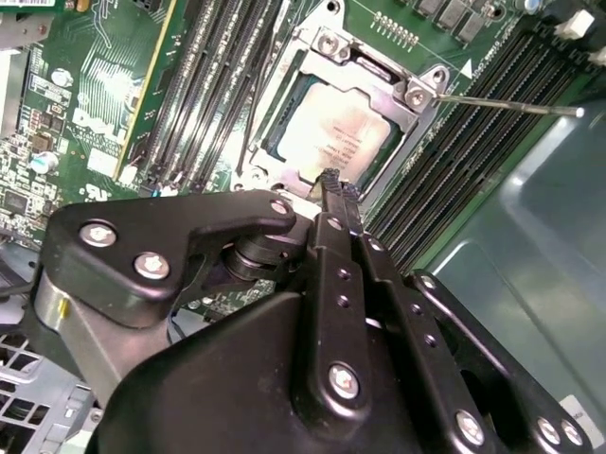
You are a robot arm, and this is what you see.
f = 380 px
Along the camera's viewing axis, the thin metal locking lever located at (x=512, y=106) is 12.7 centimetres out.
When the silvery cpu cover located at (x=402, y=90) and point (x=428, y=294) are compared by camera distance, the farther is the silvery cpu cover located at (x=402, y=90).
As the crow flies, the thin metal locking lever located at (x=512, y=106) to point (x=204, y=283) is 11.5 centimetres.
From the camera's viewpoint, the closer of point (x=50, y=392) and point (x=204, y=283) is point (x=204, y=283).
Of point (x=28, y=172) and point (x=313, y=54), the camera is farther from point (x=28, y=172).
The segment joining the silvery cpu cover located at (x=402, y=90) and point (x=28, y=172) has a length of 19.1 centimetres.
